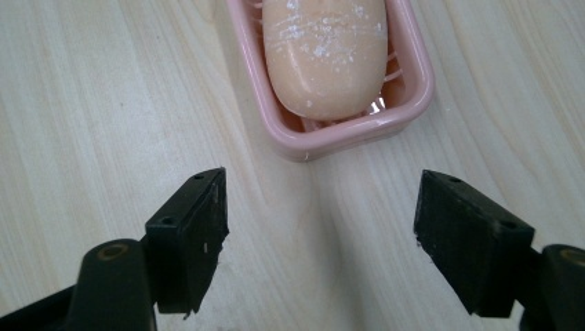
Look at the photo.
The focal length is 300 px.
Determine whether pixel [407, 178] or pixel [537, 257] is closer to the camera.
pixel [537, 257]
